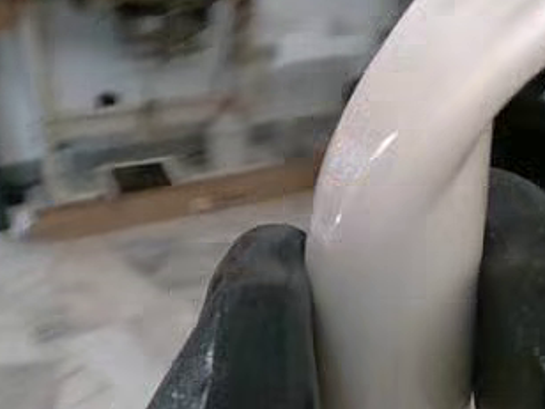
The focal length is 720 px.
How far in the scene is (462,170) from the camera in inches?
2.75

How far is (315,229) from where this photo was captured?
0.257 ft

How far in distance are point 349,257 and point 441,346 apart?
15 mm

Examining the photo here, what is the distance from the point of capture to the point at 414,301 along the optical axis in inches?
2.90

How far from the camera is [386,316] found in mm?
75

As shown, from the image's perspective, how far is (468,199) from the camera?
0.072m

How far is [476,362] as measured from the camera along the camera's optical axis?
77mm

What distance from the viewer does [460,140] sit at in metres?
0.068

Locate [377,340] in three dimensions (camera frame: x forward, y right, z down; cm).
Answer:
(7.7, 1.2, 1.5)

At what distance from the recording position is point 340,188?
7.4cm

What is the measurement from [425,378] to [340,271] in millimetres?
16

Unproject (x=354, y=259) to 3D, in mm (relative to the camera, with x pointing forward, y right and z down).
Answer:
(73, 9, 6)

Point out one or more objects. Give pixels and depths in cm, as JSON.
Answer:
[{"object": "curved cream dustpan handle", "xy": [455, 165], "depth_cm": 6.9}]
